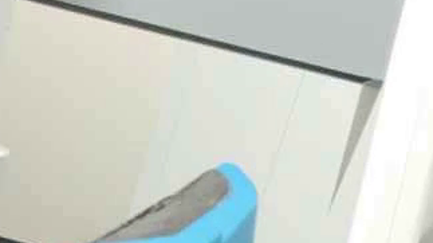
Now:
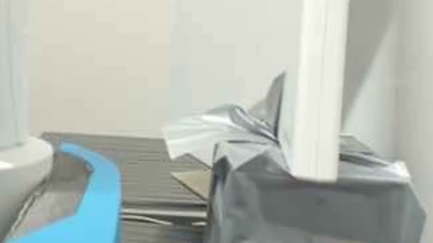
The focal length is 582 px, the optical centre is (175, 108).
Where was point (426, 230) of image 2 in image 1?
out of view
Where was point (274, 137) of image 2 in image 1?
out of view
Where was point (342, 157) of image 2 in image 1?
out of view
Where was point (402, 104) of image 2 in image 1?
out of view
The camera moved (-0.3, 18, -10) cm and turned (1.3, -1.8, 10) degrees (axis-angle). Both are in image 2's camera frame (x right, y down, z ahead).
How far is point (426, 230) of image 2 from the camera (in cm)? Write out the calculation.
Same point in image 1: out of view, so can't triangulate
Depth by eye ≈ 32.9 cm
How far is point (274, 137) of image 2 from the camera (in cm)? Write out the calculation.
Same point in image 1: out of view, so can't triangulate
Depth by eye ≈ 32.3 cm
